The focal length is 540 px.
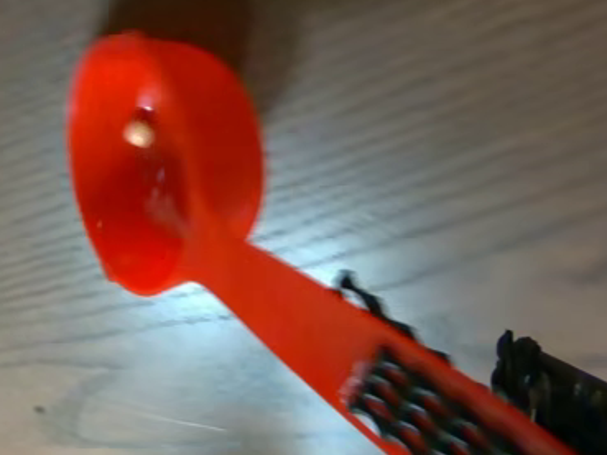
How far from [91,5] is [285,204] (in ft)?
0.278

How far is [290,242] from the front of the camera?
18.5 centimetres

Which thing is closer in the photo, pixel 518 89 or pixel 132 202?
pixel 132 202

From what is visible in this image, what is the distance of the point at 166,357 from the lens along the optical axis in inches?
8.31

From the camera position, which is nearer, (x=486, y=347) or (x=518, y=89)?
(x=518, y=89)

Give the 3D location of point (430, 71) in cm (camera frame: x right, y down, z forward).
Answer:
(3.5, -4.4, 15.8)

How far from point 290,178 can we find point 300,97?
2.6 cm

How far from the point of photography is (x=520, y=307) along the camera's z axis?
0.663 ft

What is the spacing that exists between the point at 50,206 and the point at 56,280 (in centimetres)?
3.2

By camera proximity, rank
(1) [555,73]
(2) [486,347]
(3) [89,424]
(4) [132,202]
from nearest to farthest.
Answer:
(4) [132,202] → (1) [555,73] → (2) [486,347] → (3) [89,424]

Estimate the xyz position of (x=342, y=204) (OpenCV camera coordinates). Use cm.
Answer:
(1.2, -0.8, 17.8)

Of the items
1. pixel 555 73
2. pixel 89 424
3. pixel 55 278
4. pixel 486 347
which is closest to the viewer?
pixel 555 73

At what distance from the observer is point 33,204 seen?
0.173 m

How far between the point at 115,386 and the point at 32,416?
4.9cm

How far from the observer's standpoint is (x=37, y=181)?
16.9 cm

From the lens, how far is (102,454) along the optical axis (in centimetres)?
24.2

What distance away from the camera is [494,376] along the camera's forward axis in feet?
0.314

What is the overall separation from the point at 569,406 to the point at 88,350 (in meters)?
0.180

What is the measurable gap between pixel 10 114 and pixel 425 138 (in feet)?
0.424

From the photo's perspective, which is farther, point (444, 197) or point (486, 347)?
point (486, 347)

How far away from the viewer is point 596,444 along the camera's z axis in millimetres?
75

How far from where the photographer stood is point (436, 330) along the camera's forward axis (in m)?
0.207

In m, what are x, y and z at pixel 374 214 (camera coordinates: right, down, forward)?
(0.022, -0.004, 0.181)
